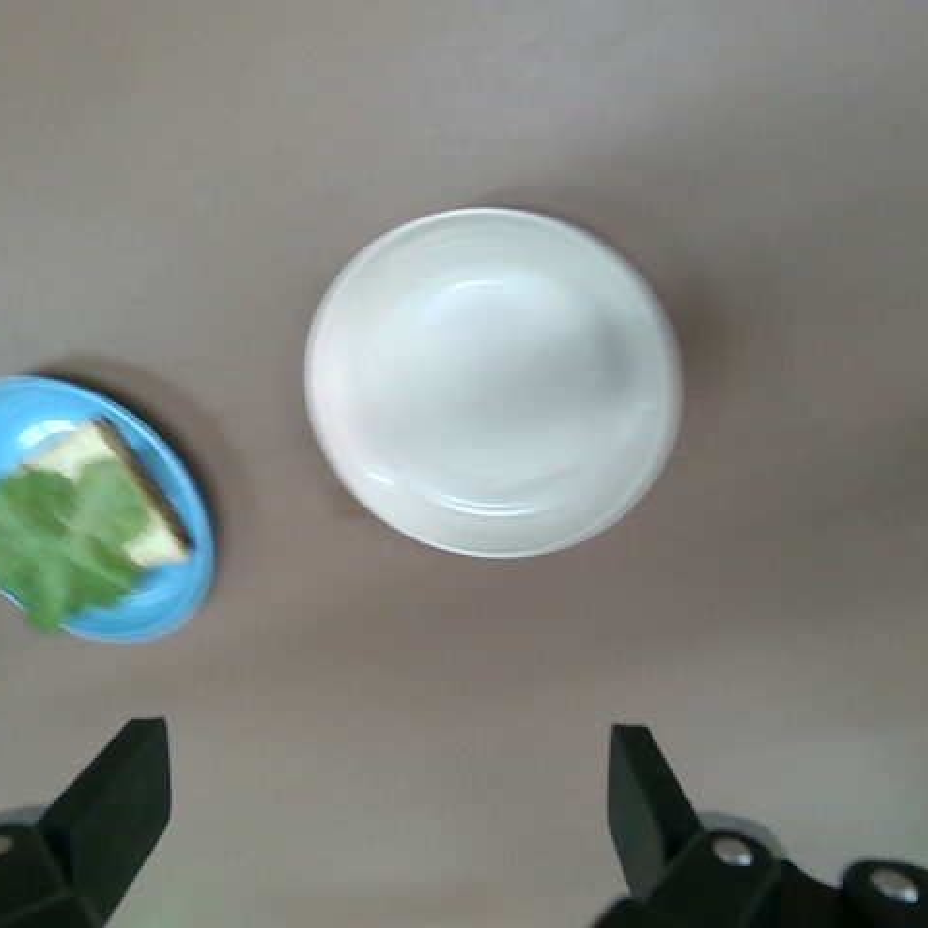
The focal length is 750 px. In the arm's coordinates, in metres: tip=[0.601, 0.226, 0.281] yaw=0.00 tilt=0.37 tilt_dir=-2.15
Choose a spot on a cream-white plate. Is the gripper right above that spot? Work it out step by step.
Cream-white plate: pixel (493, 368)
Where the gripper would land: (524, 370)
Gap right in the image ≈ -0.017 m
Gap up in the image ≈ 0.000 m
Image right, in the arm's axes = (cos(yaw), sin(yaw)) = (cos(0.00), sin(0.00)) = (1.000, 0.000)
Image up, in the arm's axes = (-sin(yaw), cos(yaw)) = (0.000, 1.000)
Move = gap right × image right + gap up × image up = -0.017 × (1.000, 0.000) + 0.000 × (0.000, 1.000) = (-0.017, 0.000) m
Goal = tip + move = (0.601, 0.226) + (-0.017, 0.000) = (0.584, 0.226) m
Length of the move = √((-0.017)² + 0.000²) = 0.017 m
Lined up (within 0.02 m)? 0.017 < 0.02, so yes
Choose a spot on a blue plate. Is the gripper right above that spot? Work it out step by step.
Blue plate: pixel (8, 416)
Where the gripper would land: (524, 370)
Gap right in the image ≈ -0.334 m
Gap up in the image ≈ -0.046 m
Image right, in the arm's axes = (cos(yaw), sin(yaw)) = (cos(0.00), sin(0.00)) = (1.000, 0.000)
Image up, in the arm's axes = (-sin(yaw), cos(yaw)) = (0.000, 1.000)
Move = gap right × image right + gap up × image up = -0.334 × (1.000, 0.000) + (-0.046) × (0.000, 1.000) = (-0.334, -0.046) m
Goal = tip + move = (0.601, 0.226) + (-0.334, -0.046) = (0.267, 0.180) m
Length of the move = √((-0.334)² + (-0.046)²) = 0.337 m
Lined up (within 0.02 m)? 0.337 ≥ 0.02, so no
